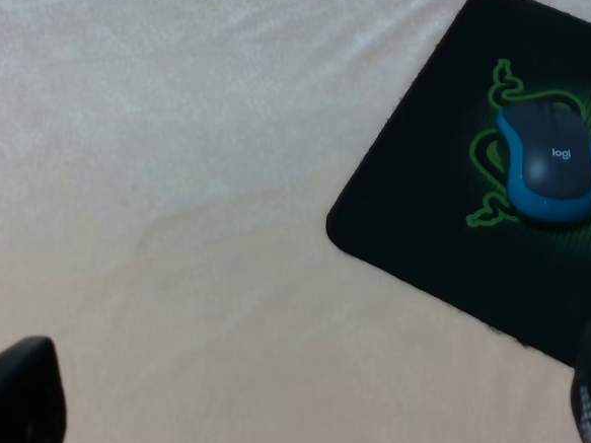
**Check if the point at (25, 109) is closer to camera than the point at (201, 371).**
No

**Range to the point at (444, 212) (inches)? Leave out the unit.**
16

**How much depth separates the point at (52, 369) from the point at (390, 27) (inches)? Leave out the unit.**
14

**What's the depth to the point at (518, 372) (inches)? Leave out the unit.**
14

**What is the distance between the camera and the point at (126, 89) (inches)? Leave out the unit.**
18

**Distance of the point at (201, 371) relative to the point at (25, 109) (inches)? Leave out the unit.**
9

